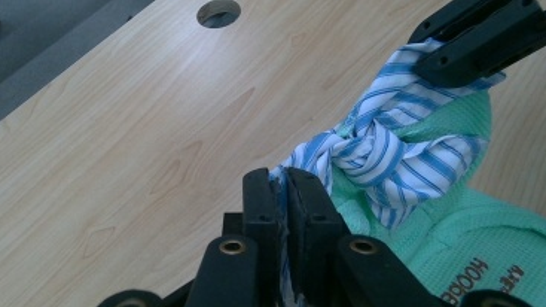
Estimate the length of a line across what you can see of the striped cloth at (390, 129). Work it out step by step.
True size ≈ 4.5 cm
Edge pixels: (360, 98), (447, 188)
Size in pixels = √((447 − 360)² + (188 − 98)²) = 125 px
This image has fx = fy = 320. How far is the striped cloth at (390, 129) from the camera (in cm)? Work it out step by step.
Depth = focal length × true size ÷ size in pixels = 320 × 4.5 ÷ 125 = 11.5 cm
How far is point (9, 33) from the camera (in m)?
1.247
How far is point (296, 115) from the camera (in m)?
0.278
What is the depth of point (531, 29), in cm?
10.9
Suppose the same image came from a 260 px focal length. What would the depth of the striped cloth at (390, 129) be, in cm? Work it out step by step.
Depth = focal length × true size ÷ size in pixels = 260 × 4.5 ÷ 125 = 9.4 cm
